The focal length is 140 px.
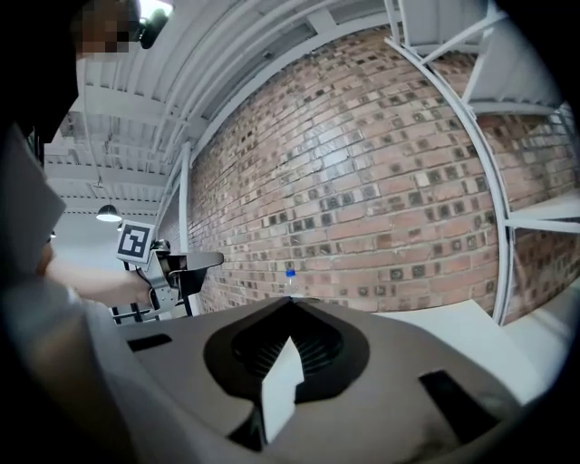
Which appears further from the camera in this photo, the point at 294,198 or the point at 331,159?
the point at 294,198

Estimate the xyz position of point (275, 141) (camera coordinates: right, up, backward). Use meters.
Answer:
(-0.096, 0.506, -0.715)

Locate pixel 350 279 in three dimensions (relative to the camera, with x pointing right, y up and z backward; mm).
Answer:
(232, -202, -500)

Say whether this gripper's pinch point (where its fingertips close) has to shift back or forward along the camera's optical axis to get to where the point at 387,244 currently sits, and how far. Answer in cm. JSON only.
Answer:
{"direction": "forward", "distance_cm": 32.0}

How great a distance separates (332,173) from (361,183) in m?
0.128

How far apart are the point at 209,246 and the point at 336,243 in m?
1.154

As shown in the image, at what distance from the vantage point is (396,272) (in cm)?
40.6

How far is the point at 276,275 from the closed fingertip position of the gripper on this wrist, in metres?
0.639

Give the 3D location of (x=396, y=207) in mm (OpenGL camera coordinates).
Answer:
(367, 73, -408)

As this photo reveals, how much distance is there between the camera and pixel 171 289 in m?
0.184

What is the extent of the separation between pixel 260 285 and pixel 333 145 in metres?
0.840

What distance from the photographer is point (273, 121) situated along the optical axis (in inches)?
28.58

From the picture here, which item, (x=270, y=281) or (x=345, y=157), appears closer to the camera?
(x=345, y=157)

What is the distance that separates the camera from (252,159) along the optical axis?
0.825 m

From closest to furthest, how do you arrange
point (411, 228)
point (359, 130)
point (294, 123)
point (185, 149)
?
1. point (411, 228)
2. point (359, 130)
3. point (294, 123)
4. point (185, 149)

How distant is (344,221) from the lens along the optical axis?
0.515 metres

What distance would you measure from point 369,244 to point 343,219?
0.440 feet

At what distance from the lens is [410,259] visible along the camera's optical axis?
0.379 m

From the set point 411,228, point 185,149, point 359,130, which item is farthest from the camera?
point 185,149

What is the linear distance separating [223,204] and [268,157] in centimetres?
54.5

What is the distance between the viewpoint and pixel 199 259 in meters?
0.215

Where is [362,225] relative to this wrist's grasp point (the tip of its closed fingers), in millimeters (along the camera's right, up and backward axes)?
(270, 66, -372)

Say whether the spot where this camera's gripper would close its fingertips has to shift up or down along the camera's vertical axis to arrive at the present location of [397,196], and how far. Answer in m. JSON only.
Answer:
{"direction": "up", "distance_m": 0.167}

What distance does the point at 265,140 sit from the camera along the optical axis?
75.7cm

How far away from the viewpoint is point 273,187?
2.364 feet

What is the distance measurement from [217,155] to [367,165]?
1.305 m

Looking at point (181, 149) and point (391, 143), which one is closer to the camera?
point (391, 143)
